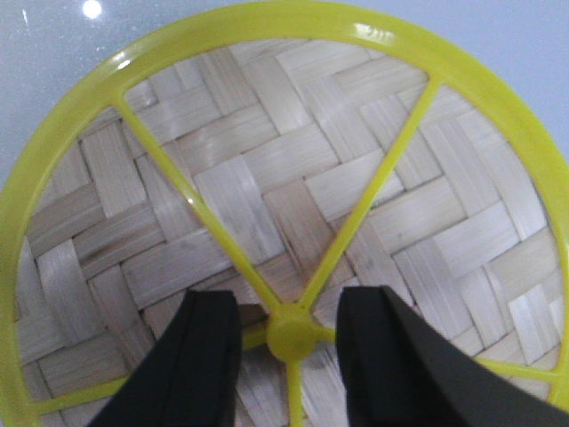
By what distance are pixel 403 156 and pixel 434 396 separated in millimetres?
91

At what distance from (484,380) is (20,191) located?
15.5cm

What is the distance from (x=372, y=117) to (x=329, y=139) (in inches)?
0.69

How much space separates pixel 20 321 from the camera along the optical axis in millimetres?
154

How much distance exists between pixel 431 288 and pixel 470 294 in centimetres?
1.4

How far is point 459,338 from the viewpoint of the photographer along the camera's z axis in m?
0.146

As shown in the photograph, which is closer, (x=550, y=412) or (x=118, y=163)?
(x=550, y=412)

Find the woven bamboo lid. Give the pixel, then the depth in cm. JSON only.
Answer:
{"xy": [267, 205], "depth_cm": 14.2}

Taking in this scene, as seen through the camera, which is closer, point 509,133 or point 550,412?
point 550,412

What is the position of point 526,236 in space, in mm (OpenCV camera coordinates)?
(85, 11, 153)

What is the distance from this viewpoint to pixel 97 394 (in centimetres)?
14.7

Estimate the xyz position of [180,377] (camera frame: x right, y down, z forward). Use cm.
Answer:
(-1.8, 3.2, 8.1)

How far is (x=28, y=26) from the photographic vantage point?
0.585 ft

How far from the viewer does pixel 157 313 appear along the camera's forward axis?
14.2 cm

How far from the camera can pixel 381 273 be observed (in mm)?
141

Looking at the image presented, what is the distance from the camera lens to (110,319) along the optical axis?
0.145 meters

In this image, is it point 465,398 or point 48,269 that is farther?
point 48,269

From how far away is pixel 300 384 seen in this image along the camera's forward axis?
0.454 feet
